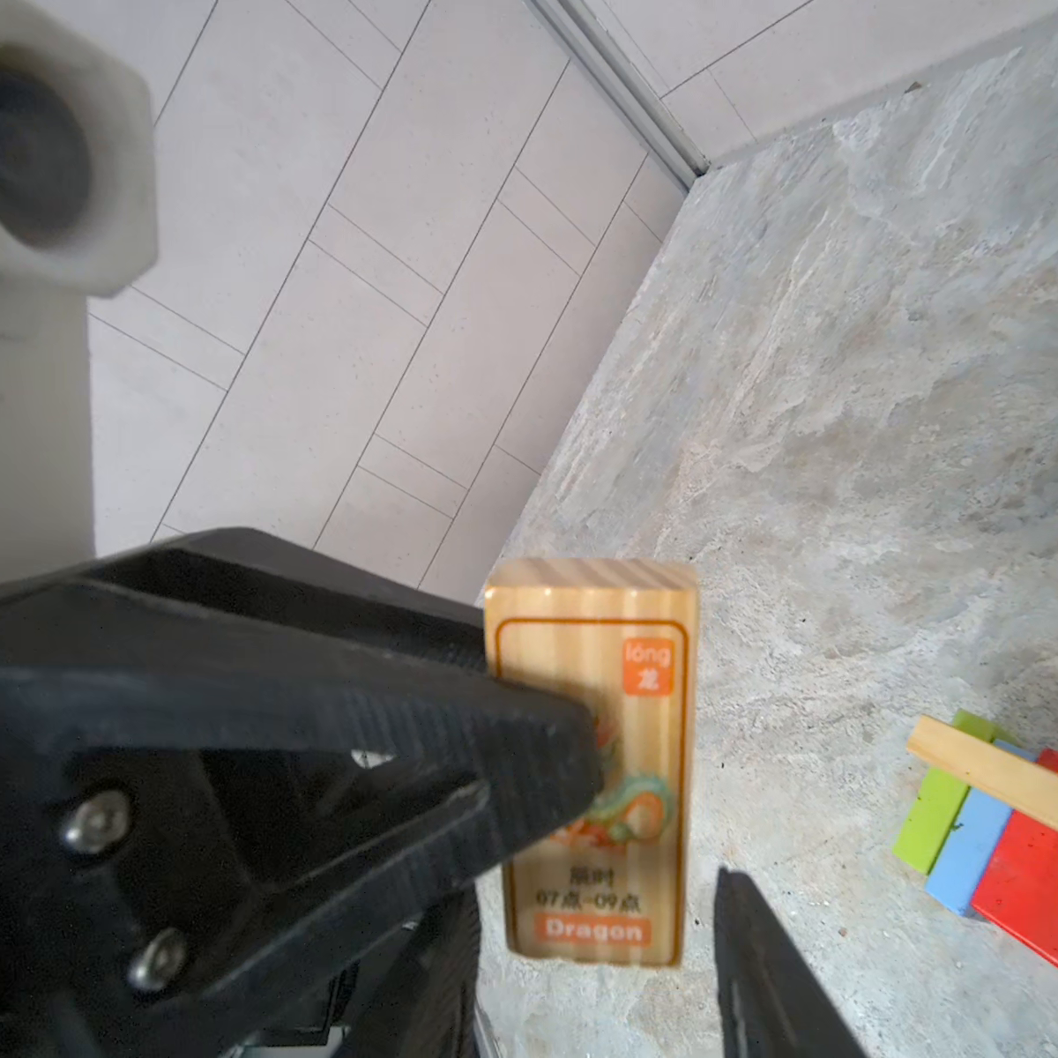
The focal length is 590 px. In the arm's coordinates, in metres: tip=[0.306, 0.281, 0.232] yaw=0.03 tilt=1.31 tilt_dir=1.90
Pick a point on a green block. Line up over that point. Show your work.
Green block: pixel (940, 799)
Where the gripper would land: (589, 911)
Error right in the picture ≈ 0.003 m
Error up in the picture ≈ 0.063 m
Picture right, in the arm's axes = (cos(yaw), sin(yaw)) = (cos(0.03), sin(0.03)) = (1.000, 0.030)
Picture up, in the arm's axes = (-sin(yaw), cos(yaw)) = (-0.030, 1.000)
Move = error right · picture right + error up · picture up = 0.003 · (1.000, 0.030) + 0.063 · (-0.030, 1.000) = (0.001, 0.063) m
Goal = tip + move = (0.306, 0.281) + (0.001, 0.063) = (0.307, 0.344) m
Distance to move = √(0.001² + 0.063²) = 0.063 m
Lined up already (within 0.02 m)? 0.063 ≥ 0.02, so no
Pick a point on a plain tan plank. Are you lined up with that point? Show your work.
Plain tan plank: pixel (1028, 787)
Where the gripper would land: (589, 911)
Error right in the picture ≈ 0.037 m
Error up in the picture ≈ 0.049 m
Picture right, in the arm's axes = (cos(yaw), sin(yaw)) = (cos(0.03), sin(0.03)) = (1.000, 0.030)
Picture up, in the arm's axes = (-sin(yaw), cos(yaw)) = (-0.030, 1.000)
Move = error right · picture right + error up · picture up = 0.037 · (1.000, 0.030) + 0.049 · (-0.030, 1.000) = (0.036, 0.050) m
Goal = tip + move = (0.306, 0.281) + (0.036, 0.050) = (0.342, 0.331) m
Distance to move = √(0.036² + 0.050²) = 0.062 m
Lined up (within 0.02 m)? 0.062 ≥ 0.02, so no
